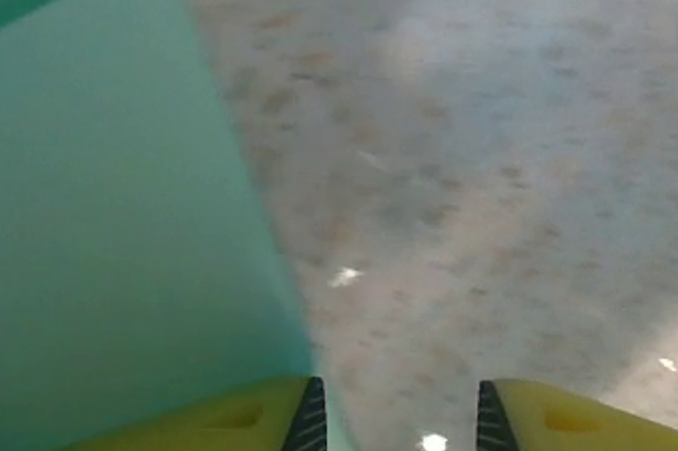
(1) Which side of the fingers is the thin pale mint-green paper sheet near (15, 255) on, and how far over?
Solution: 30 mm to the left
